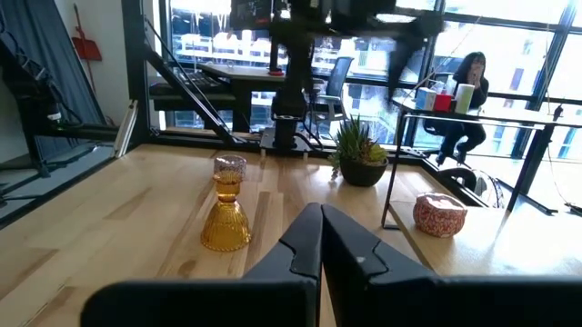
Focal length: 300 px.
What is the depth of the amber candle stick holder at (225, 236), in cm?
39.4
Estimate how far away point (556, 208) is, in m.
2.768
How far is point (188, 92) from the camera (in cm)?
73.5
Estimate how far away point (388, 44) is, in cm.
31.9
